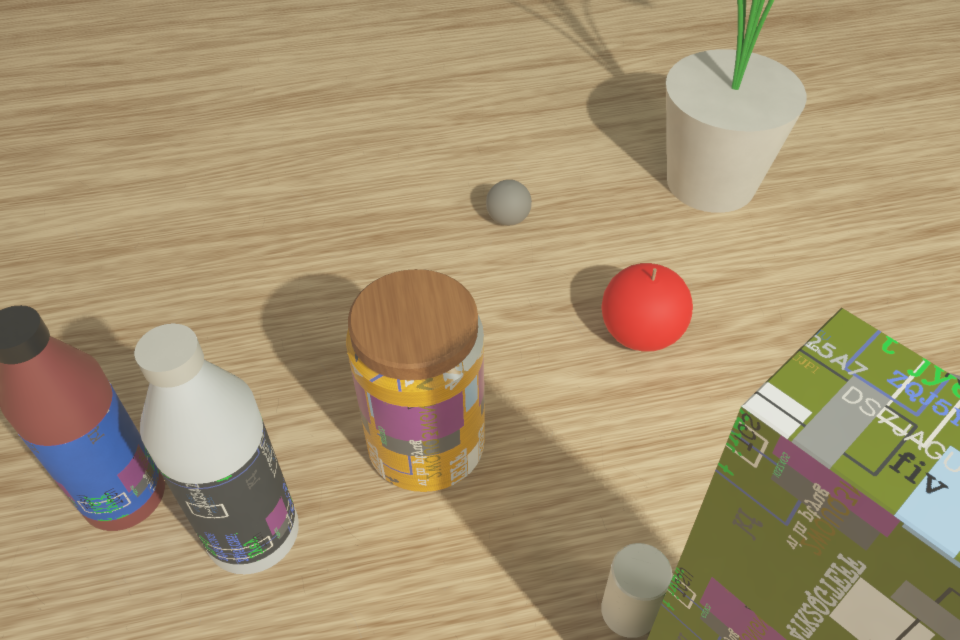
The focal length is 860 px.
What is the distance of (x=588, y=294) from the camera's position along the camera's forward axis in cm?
70.2

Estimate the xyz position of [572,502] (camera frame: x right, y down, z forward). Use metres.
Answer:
(0.063, 0.124, 0.582)

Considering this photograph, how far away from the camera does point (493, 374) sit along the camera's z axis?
0.651 meters

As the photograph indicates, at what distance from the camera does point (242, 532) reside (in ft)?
1.671

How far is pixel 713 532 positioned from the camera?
0.312 metres

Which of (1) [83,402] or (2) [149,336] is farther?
(1) [83,402]

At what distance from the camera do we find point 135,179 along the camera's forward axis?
798mm

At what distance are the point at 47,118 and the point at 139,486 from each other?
48.3 centimetres

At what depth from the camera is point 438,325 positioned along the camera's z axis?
49.7 centimetres

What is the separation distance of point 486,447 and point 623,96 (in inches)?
17.24

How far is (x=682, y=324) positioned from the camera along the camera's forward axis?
630 millimetres

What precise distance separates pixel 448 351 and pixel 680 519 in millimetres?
211

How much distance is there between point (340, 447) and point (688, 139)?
375 millimetres

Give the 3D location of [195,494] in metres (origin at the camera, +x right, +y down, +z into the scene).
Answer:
(-0.156, 0.096, 0.470)

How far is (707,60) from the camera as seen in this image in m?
0.736

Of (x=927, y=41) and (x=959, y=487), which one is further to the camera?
(x=927, y=41)

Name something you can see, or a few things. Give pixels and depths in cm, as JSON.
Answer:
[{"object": "jar", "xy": [419, 377], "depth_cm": 48.6}, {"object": "cylinder", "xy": [635, 589], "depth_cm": 48.1}]

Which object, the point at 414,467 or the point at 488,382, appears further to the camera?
the point at 488,382
